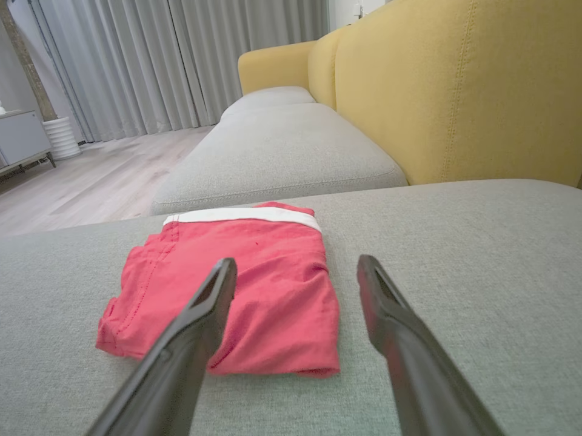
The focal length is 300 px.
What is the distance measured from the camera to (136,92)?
136.53 inches

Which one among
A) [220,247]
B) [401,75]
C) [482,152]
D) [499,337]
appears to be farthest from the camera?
[401,75]

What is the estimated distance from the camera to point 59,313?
0.250m

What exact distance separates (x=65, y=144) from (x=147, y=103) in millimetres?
1009

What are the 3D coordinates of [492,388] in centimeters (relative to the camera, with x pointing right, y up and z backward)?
(11.3, -9.5, -15.6)

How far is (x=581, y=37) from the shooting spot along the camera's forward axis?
17.81 inches

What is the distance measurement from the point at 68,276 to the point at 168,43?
370.4 cm

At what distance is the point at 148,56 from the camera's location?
10.940 feet

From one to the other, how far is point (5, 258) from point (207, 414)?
1.278 feet

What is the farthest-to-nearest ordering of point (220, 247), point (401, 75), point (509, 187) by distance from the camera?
1. point (401, 75)
2. point (509, 187)
3. point (220, 247)

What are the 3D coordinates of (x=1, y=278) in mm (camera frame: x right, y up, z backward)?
(-325, -67, -323)

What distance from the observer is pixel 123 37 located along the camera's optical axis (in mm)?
3236

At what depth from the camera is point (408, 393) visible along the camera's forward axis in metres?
0.063

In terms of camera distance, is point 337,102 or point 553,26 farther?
point 337,102

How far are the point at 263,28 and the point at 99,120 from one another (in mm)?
2141

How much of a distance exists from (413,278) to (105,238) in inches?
14.47

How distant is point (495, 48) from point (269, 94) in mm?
1873

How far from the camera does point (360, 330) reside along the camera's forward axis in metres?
0.199

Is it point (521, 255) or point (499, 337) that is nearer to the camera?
point (499, 337)

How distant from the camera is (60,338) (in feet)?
0.734

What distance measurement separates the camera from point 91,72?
132.05 inches

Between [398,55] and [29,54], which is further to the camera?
[29,54]

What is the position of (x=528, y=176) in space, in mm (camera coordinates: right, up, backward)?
(437, 77, -547)
